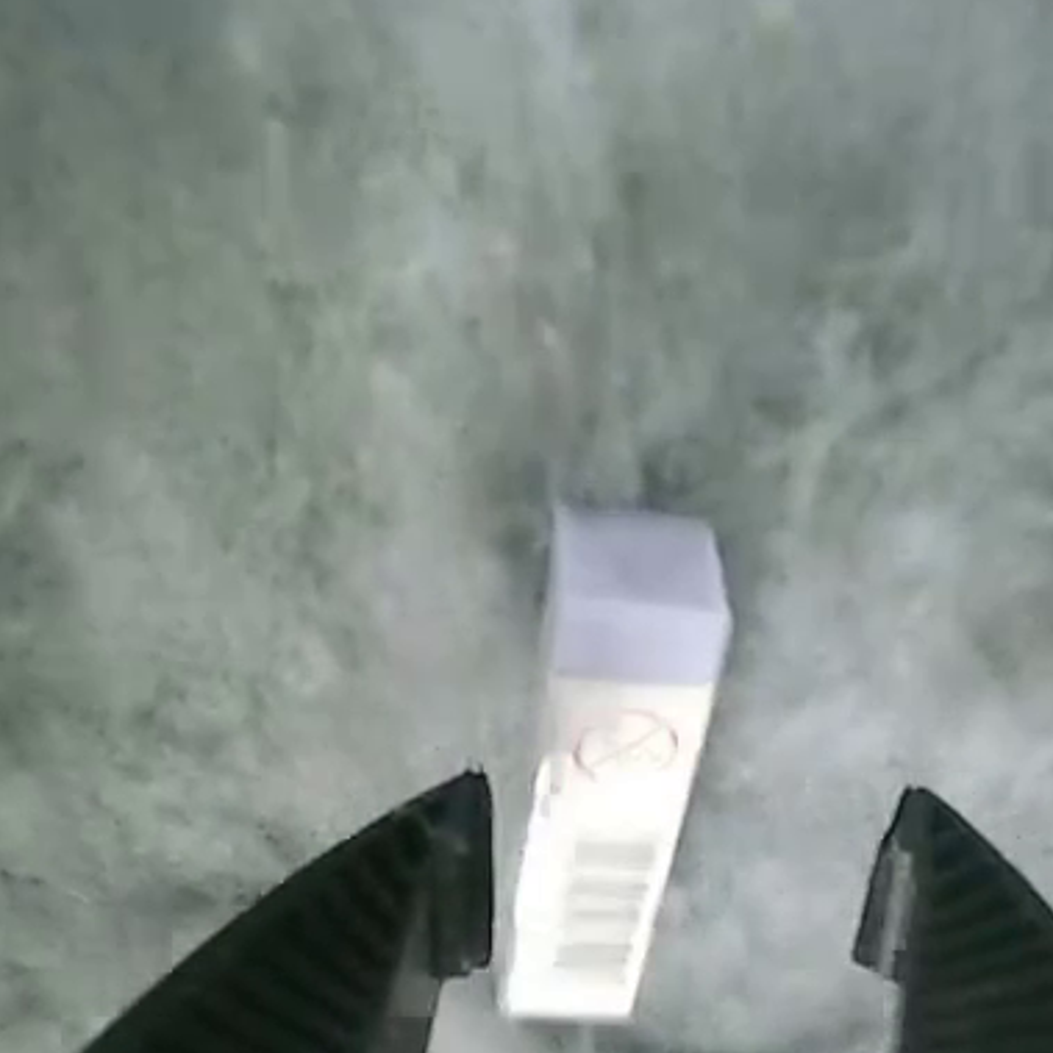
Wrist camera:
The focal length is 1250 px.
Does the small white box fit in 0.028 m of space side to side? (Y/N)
Y
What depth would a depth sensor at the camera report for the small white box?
0.118 m
